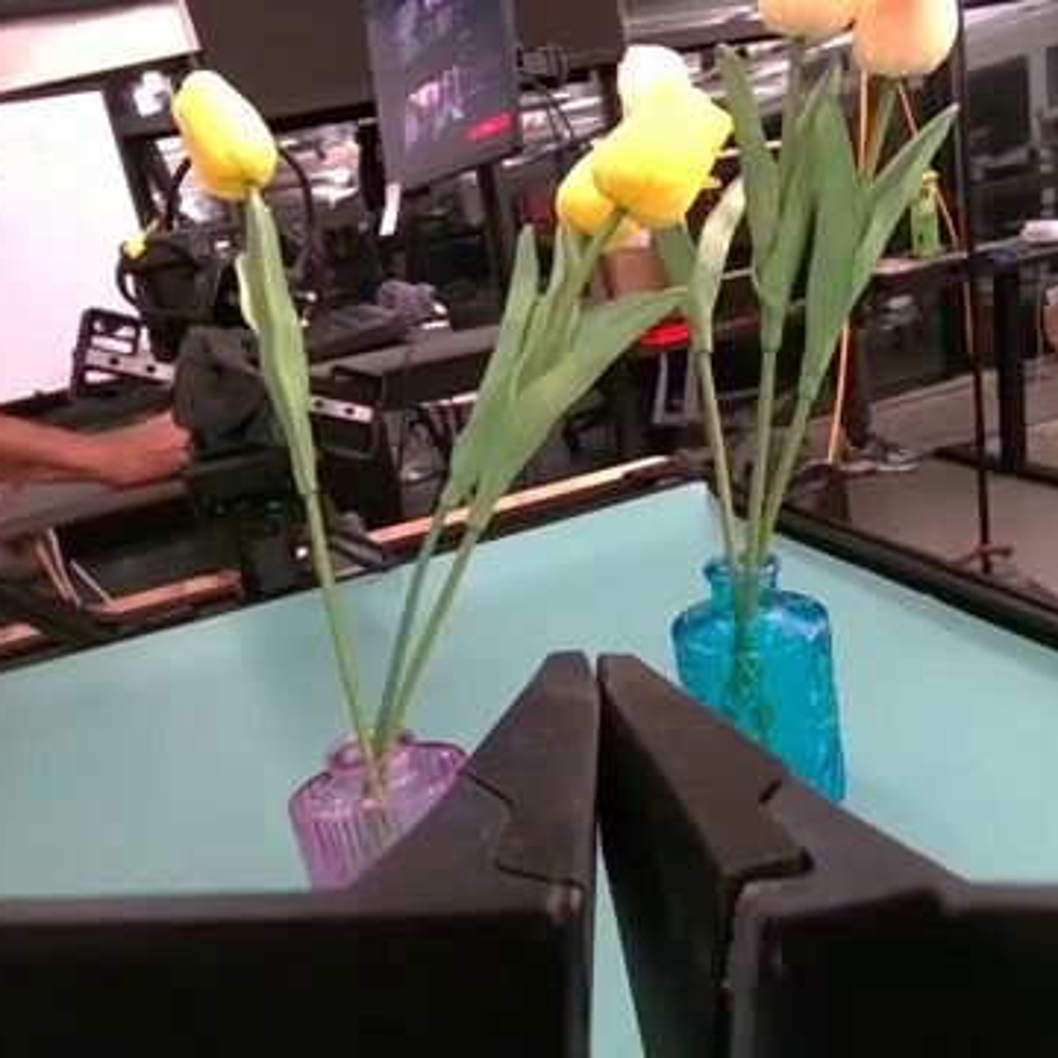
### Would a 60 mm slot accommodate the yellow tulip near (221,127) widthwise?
Yep.

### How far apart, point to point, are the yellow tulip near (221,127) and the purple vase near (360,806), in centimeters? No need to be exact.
~25 cm.

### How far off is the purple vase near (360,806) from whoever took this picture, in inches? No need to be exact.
~13 in.

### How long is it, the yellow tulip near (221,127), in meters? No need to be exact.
~0.05 m.

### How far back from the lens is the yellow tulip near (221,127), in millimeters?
~337 mm.

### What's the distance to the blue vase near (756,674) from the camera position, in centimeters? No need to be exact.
~37 cm.

